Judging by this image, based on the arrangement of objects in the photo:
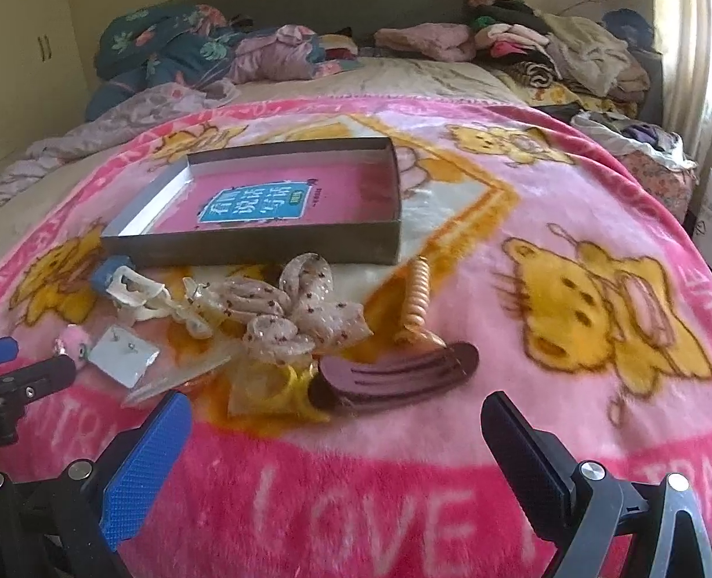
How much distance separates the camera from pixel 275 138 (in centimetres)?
56.4

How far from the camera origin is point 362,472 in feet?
0.58

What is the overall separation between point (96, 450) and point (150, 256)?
0.19 metres

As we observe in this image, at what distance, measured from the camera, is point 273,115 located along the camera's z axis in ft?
2.29

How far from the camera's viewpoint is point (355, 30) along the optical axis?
5.372 feet

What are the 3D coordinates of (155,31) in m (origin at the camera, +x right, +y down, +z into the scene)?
(-0.817, -1.092, 1.019)

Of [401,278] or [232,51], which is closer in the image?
[401,278]

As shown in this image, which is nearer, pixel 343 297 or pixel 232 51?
pixel 343 297

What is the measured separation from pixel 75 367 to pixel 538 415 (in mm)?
275

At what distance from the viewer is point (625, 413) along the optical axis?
190mm

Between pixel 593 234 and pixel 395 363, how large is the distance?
0.28 metres

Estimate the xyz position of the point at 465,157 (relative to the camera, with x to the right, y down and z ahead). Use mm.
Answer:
(160, -190, 475)

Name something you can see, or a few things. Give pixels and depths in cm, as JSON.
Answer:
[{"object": "dotted bow", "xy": [297, 313], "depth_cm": 24.0}, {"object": "brown hair clip", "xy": [392, 379], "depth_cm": 21.2}, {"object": "earring card", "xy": [122, 353], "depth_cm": 23.2}, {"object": "shallow grey box", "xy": [246, 249], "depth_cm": 29.6}, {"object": "pink blanket", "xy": [572, 204], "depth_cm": 37.2}]

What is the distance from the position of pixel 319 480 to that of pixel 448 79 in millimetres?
1227

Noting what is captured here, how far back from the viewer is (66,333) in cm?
21.9

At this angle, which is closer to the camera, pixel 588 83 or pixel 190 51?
pixel 190 51

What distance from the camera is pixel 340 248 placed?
293 millimetres

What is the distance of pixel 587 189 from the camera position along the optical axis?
40.1 cm
